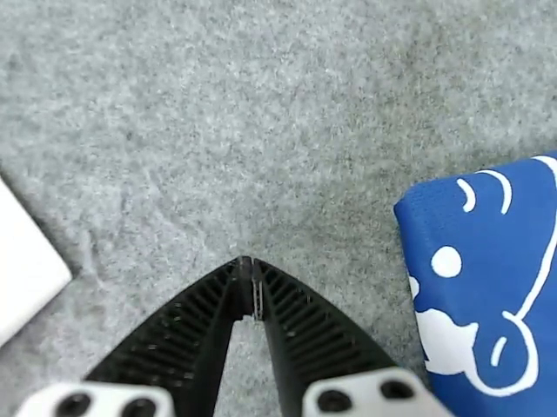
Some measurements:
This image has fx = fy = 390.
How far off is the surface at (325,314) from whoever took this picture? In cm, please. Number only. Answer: 10.1
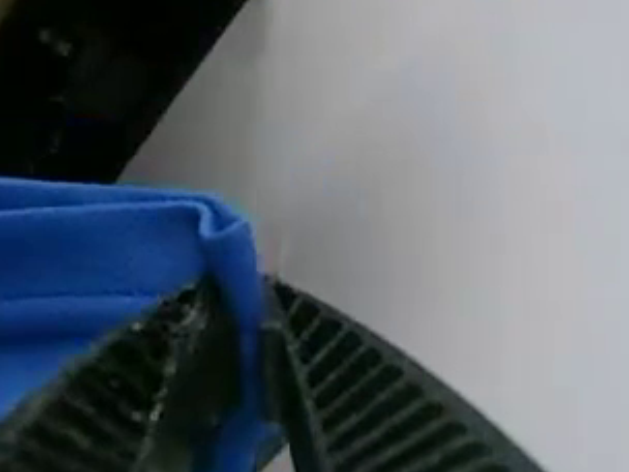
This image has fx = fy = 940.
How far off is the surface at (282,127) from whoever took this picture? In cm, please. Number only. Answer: 130.7
